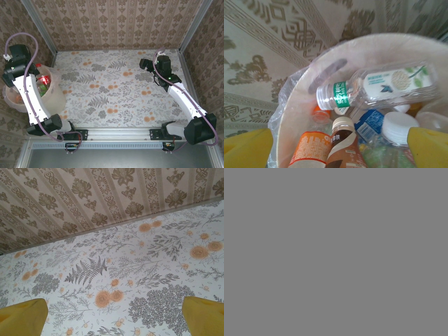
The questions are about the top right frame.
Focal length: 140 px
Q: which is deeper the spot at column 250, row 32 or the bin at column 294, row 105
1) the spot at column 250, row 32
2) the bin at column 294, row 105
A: 2
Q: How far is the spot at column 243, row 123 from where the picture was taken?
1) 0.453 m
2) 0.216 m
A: 2
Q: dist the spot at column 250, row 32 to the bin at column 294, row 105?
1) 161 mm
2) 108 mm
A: 2
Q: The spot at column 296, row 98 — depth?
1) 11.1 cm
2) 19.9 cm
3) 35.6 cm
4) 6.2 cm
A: 2
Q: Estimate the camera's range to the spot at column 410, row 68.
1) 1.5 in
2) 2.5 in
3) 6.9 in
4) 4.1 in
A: 3
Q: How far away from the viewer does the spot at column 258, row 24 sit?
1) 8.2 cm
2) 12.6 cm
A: 2
